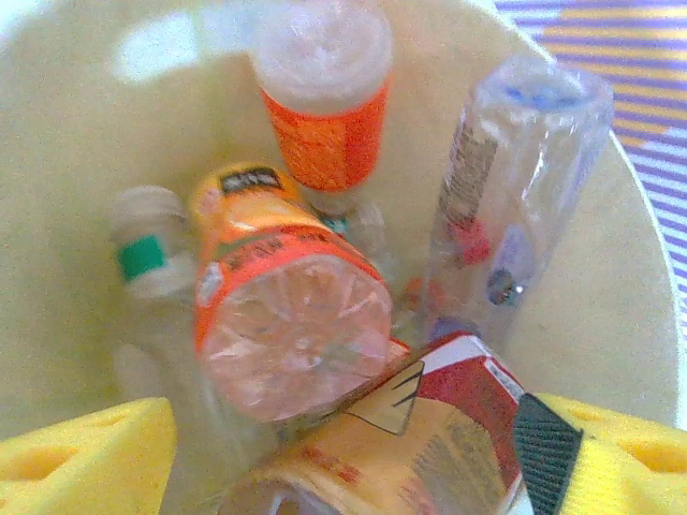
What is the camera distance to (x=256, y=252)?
12.7cm

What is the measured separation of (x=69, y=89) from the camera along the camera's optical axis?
15.2 centimetres

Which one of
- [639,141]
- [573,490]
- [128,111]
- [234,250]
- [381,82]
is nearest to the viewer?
[573,490]

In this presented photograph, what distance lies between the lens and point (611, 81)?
22.7cm

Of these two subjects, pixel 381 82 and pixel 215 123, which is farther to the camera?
pixel 215 123

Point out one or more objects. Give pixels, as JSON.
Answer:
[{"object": "red-and-yellow-labelled bottle", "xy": [429, 440]}]

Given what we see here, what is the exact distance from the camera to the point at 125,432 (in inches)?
2.88

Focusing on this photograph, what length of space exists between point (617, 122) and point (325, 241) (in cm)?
20.2

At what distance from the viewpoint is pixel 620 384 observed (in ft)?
0.57

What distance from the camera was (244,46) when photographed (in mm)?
199

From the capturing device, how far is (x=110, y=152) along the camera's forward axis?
190 mm

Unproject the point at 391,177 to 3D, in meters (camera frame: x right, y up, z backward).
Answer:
(0.035, 0.053, -0.276)

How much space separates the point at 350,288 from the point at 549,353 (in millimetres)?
141

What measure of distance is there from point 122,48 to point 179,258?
9.5 cm

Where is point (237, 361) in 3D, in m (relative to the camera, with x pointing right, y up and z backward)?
(-0.030, -0.031, -0.127)

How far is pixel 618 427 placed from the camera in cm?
7.2

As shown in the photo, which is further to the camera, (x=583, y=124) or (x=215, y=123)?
(x=215, y=123)

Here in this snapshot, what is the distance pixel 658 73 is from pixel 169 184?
26.0cm
